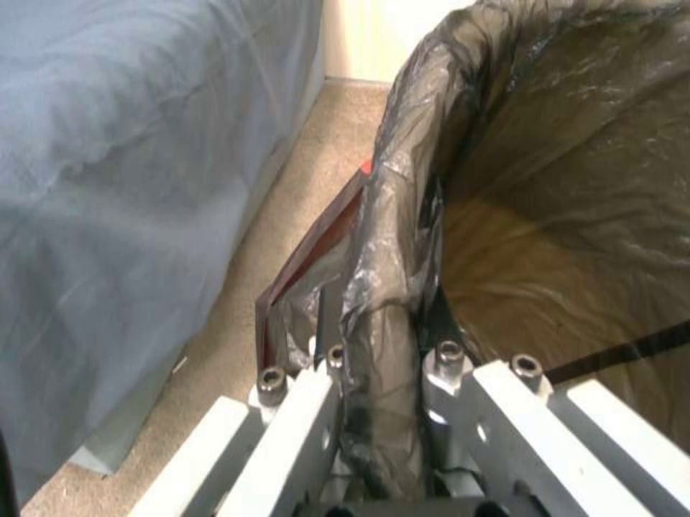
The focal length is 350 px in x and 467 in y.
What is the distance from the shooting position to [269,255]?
22.90 inches

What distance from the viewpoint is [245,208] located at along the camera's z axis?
17.67 inches

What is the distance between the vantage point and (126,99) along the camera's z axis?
0.293m

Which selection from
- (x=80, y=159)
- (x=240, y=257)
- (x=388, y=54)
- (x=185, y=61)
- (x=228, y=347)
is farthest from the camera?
(x=388, y=54)

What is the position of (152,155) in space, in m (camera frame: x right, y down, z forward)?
(-0.169, -0.073, 0.309)

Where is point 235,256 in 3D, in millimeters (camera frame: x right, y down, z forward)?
(-180, -10, 590)

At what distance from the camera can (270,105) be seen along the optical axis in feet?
1.644

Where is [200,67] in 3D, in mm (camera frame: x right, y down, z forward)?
(-147, -154, 361)

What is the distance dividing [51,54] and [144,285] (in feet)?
0.578

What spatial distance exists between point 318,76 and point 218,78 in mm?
472

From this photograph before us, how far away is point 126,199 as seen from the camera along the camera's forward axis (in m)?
0.285

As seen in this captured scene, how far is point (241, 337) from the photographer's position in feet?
1.634

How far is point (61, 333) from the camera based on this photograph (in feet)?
0.795

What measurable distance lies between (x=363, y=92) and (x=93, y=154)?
70.0 cm

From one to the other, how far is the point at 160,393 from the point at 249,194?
0.226 metres

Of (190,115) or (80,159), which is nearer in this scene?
(80,159)

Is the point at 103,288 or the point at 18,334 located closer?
the point at 18,334

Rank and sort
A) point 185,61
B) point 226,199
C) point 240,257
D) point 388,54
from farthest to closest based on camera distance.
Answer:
1. point 388,54
2. point 240,257
3. point 226,199
4. point 185,61

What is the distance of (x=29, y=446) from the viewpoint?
0.241 meters

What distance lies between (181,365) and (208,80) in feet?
0.937

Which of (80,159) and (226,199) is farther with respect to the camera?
(226,199)

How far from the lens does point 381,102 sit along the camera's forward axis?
2.753ft

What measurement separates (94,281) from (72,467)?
25.4 centimetres
